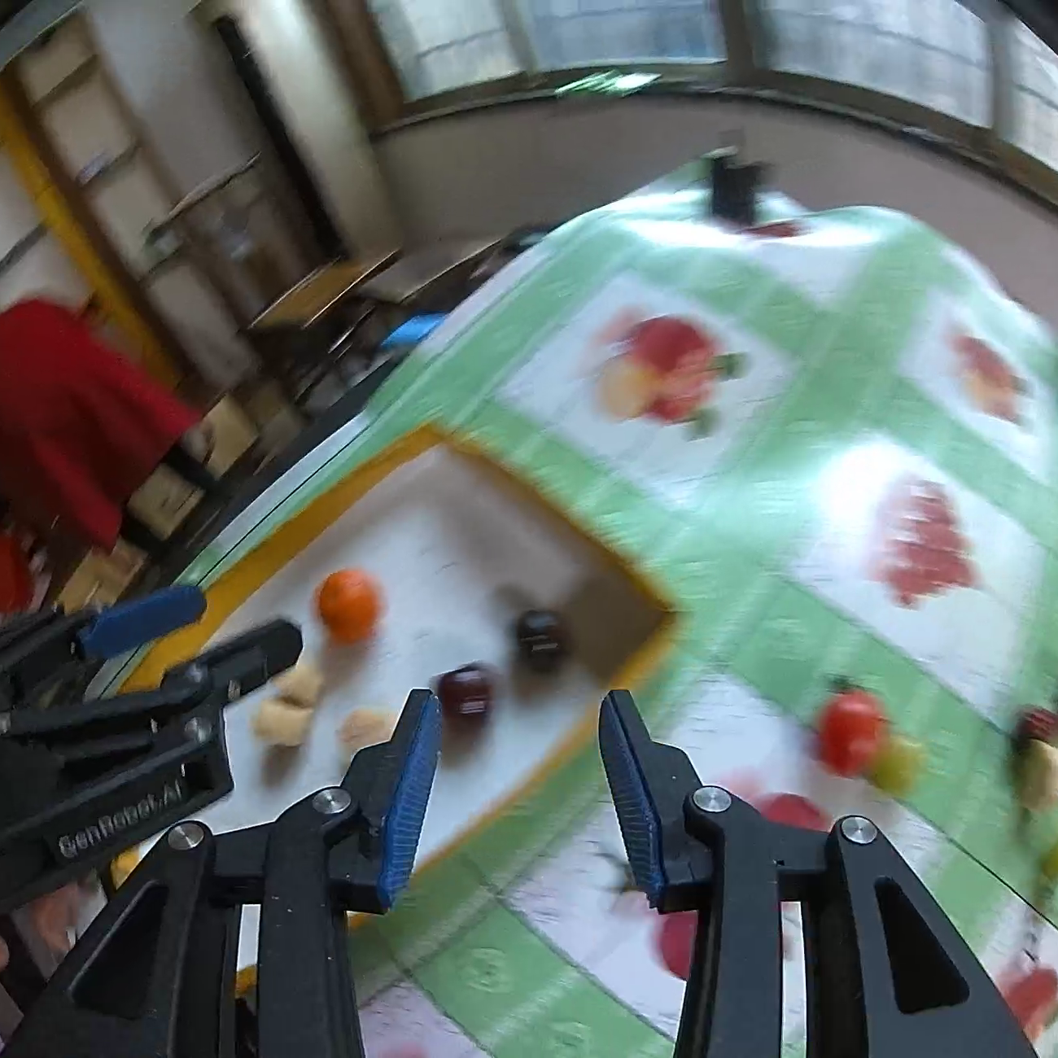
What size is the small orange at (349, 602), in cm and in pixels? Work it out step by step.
Physical span: about 3.6 cm
Endpoints: (343, 569), (357, 641)
Apparent span = sqrt((357 - 343)^2 + (641 - 569)^2) = 73 px
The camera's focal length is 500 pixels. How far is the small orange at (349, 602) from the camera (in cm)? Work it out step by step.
Depth = focal length * physical span / apparent span = 500 * 3.6 / 73 = 24.7 cm
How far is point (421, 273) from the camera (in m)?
1.146
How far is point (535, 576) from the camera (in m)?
0.245
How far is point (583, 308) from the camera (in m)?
0.301
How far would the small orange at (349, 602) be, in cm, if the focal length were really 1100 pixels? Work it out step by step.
Depth = focal length * physical span / apparent span = 1100 * 3.6 / 73 = 54.2 cm
